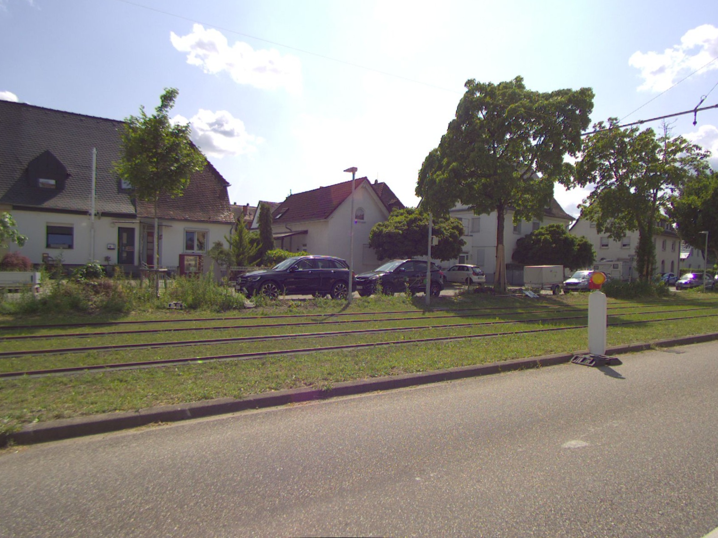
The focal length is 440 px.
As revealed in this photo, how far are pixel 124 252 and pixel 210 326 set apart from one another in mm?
17835

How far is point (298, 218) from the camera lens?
35028 mm

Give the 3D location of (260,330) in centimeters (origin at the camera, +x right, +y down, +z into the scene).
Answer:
(-227, 137, 1015)

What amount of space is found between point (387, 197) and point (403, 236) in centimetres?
2614

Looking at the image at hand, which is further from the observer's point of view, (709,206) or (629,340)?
(709,206)

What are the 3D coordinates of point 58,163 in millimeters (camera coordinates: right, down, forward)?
(-16468, -5529, 23634)

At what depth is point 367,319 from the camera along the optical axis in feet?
40.4

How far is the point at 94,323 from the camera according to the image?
998 cm

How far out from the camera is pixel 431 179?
817 inches

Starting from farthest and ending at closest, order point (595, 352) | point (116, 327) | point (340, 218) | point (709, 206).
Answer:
point (709, 206) > point (340, 218) > point (116, 327) > point (595, 352)

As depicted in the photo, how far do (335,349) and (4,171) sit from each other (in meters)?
24.3

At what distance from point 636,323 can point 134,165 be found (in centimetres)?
1532

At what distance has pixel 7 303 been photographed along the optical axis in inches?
424

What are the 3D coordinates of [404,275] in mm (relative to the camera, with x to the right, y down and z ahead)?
(1930, 247, 19109)

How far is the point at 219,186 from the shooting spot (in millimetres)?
29432

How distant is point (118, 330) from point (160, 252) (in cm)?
1799

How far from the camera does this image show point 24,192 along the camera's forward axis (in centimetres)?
2259

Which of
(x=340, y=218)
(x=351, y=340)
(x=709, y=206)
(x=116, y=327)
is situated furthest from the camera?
(x=709, y=206)

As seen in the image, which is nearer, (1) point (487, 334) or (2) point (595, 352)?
(2) point (595, 352)

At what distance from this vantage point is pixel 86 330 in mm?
9417

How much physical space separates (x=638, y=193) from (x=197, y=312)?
101 ft

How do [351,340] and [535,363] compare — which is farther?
[351,340]

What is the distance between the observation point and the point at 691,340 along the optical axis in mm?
10584
